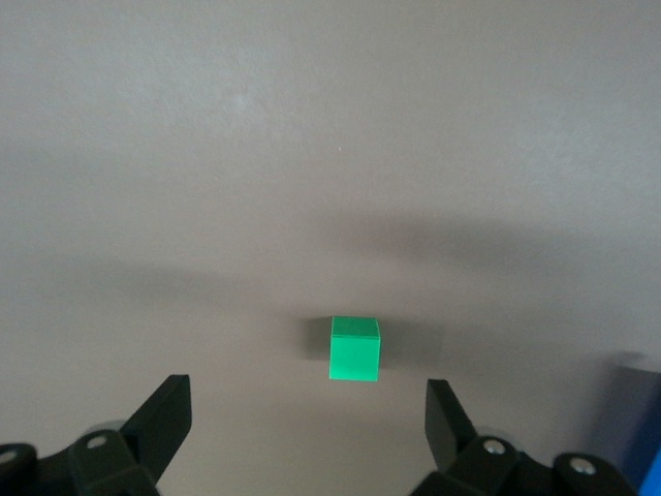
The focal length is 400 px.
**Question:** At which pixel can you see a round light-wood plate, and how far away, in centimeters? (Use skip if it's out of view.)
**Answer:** skip

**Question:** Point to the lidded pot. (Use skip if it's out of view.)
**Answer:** skip

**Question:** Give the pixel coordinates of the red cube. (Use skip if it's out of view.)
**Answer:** skip

